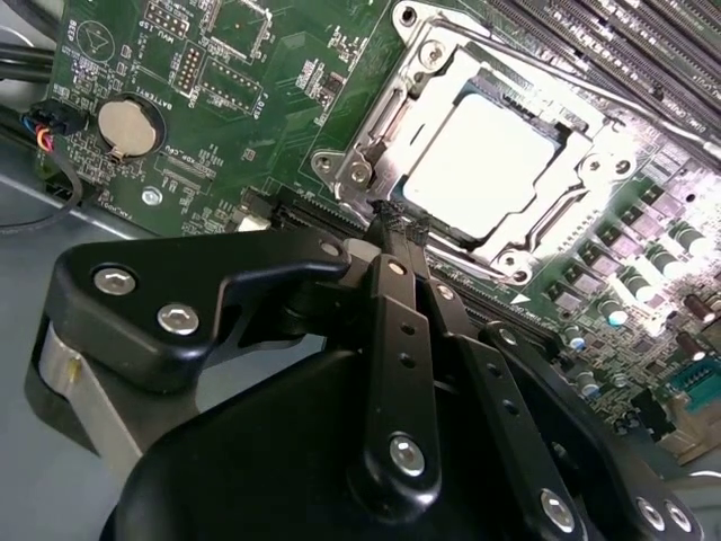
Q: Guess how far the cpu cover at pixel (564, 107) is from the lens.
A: 150 millimetres
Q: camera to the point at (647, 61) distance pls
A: 142 millimetres
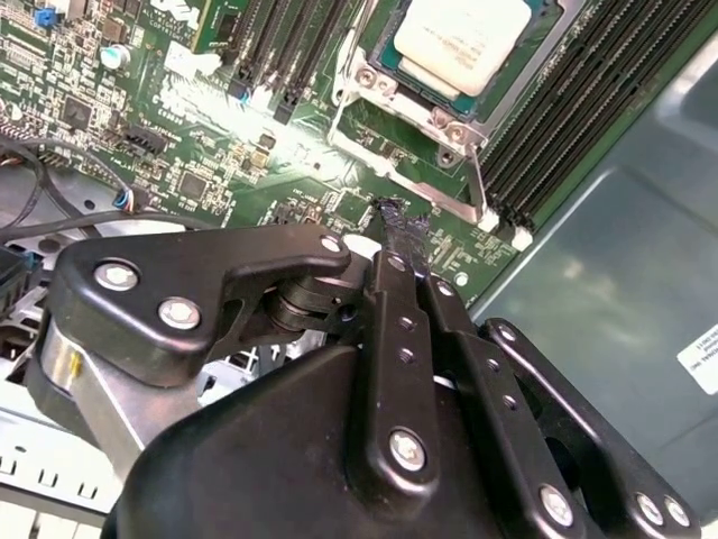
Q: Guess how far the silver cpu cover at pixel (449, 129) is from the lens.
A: 196 millimetres
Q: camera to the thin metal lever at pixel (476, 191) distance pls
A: 210 millimetres
